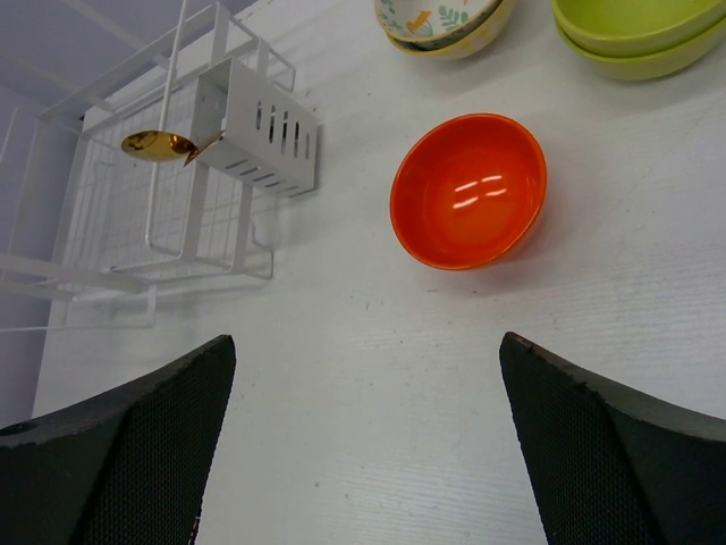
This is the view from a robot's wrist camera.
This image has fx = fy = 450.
Point [260, 452] lies at roughly 421mm from the camera.
In this image, the depth of point [263, 240] is roughly 480mm.
From where the picture was taken, point [353, 333] is about 391mm away.
The camera sees point [83, 228] at a depth of 731mm.
The z-distance from the camera to point [100, 224] is 700mm.
